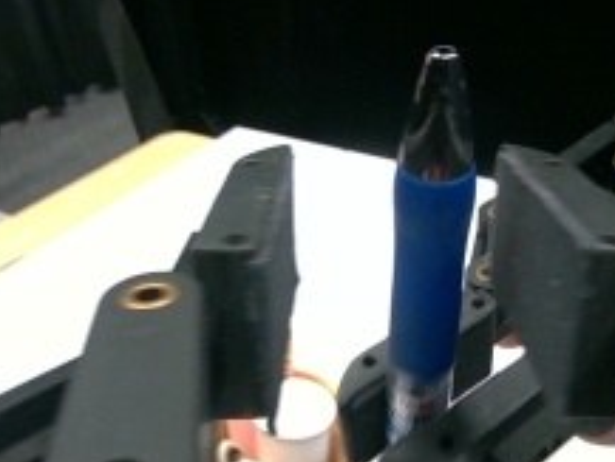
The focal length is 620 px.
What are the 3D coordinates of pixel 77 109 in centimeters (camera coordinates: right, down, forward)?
(-89.5, -47.9, 247.8)

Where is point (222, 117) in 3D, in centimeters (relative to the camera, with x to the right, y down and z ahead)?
(-20.0, -27.1, 148.7)

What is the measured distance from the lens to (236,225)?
8.4 centimetres

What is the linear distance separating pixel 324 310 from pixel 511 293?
289mm

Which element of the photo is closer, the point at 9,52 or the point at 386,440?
the point at 386,440

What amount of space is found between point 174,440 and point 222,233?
33mm

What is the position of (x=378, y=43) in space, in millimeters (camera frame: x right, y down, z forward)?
(126, -328, 1072)

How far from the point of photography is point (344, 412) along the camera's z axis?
116 millimetres

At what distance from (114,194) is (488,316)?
477mm

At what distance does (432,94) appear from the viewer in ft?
0.255

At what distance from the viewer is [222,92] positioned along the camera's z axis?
1.447 metres

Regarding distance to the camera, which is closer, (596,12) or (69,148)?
(596,12)

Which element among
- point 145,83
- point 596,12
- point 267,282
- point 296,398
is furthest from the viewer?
point 145,83

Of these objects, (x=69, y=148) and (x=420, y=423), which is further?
(x=69, y=148)

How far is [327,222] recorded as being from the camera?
46.8cm

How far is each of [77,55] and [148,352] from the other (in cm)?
263.7

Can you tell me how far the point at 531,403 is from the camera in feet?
0.360

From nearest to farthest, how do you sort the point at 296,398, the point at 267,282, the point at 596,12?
the point at 267,282 → the point at 296,398 → the point at 596,12

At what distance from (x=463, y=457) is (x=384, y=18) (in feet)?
3.361

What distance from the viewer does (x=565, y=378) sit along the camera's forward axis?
0.265 feet

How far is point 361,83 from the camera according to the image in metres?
1.139

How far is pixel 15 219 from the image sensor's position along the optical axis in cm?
53.9

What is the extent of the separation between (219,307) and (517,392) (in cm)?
6.1
